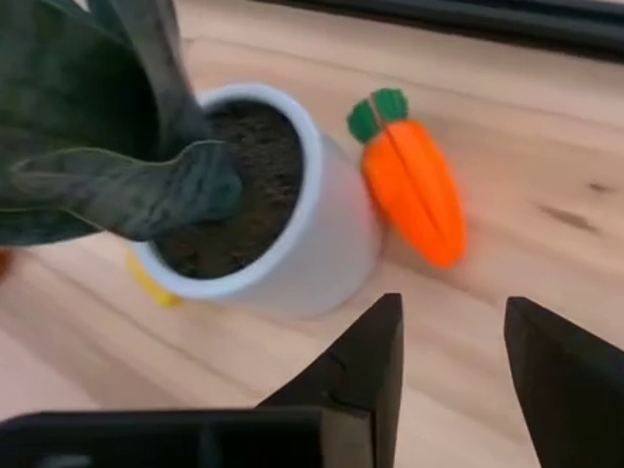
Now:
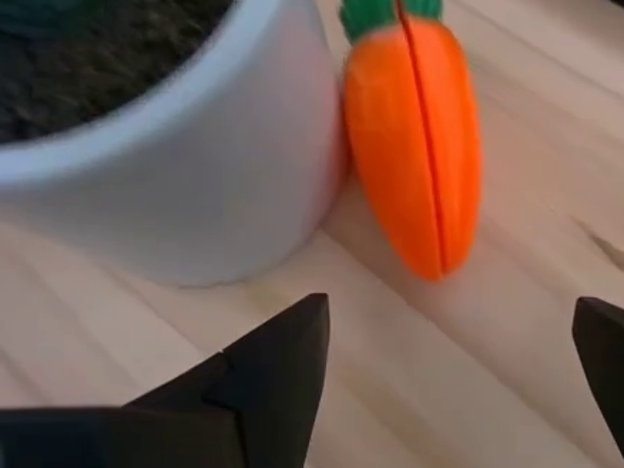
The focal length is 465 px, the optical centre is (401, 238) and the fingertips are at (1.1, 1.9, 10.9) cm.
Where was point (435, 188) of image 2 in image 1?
[432, 218]
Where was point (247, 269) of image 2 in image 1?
[346, 295]
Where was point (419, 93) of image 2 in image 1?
[405, 167]
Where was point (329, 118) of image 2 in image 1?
[363, 197]
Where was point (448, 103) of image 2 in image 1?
[423, 167]
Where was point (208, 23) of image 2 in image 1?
[294, 185]
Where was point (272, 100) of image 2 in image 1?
[334, 209]
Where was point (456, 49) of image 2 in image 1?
[421, 131]
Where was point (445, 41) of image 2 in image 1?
[413, 130]
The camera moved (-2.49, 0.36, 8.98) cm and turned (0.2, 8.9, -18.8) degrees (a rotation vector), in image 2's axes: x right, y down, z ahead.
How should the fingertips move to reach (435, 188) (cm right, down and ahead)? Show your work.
Same point in image 1: (432, 218)
Lens distortion: small
Corrected for the turn = (432, 218) rotated by (-0.2, -8.9, 18.8) degrees = (365, 219)
Shift in x = 365 - 435 = -70 px
Pixels from centre = 365 - 401 = -36 px
Depth = (focal length · move right - pixels from centre · move ahead) / shift = (465 · (-2.49) - (-36) · 8.98) / (-70) = (-1157.85 - (-323.28)) / (-70) = -834.57 / (-70) = 11.9 cm
Right of the camera = (x - centre x) · depth / focal length = (435 - 401) · 11.9 / 465 = 0.9 cm
Down from the camera = (y - centre y) · depth / focal length = (188 - 238) · 11.9 / 465 = -1.3 cm
From the fingertips = (right, down, depth) - fingertips = (0.9, -1.3, 11.9) - (1.1, 1.9, 10.9) = (-0.2, -3.2, 1.0) cm
Between the fingers? no
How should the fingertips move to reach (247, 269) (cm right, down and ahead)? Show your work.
Same point in image 1: (346, 295)
Lens distortion: small
Corrected for the turn = (346, 295) rotated by (-0.2, -8.9, 18.8) degrees = (256, 265)
Shift in x = 256 - 247 = 9 px, too small to triangulate
Depth ≈ 13.0 cm
Right of the camera = (x - centre x) · depth / focal length = (247 - 401) · 13.0 / 465 = -4.3 cm
Down from the camera = (y - centre y) · depth / focal length = (269 - 238) · 13.0 / 465 = 0.9 cm
From the fingertips = (right, down, depth) - fingertips = (-4.3, 0.9, 13.0) - (1.1, 1.9, 10.9) = (-5.4, -1.0, 2.1) cm
Between the fingers? no
